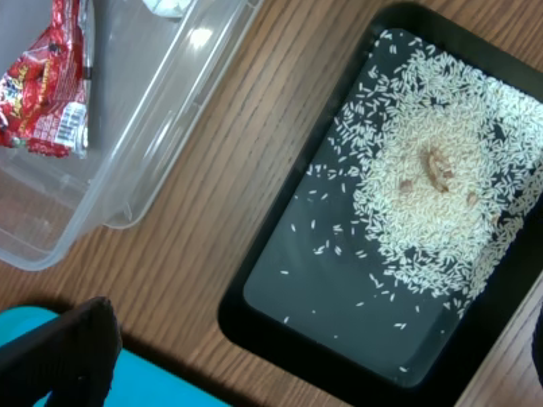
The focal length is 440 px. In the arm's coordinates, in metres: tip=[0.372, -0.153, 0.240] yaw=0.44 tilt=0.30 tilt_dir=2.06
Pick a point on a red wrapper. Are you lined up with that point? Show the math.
Red wrapper: at (35, 109)
Where the gripper would land: (330, 166)
Error right in the image: about -0.206 m
Error up in the image: about 0.044 m
Image right, in the arm's axes = (cos(yaw), sin(yaw)) = (cos(0.44), sin(0.44)) = (0.905, 0.426)
Image up, in the arm's axes = (-sin(yaw), cos(yaw)) = (-0.426, 0.905)
Move = error right * image right + error up * image up = -0.206 * (0.905, 0.426) + 0.044 * (-0.426, 0.905) = (-0.205, -0.048) m
Goal = tip + move = (0.372, -0.153) + (-0.205, -0.048) = (0.167, -0.201) m
Distance to move = sqrt((-0.205)^2 + (-0.048)^2) = 0.211 m
Lined up (within 0.02 m)? 0.211 >= 0.02, so no
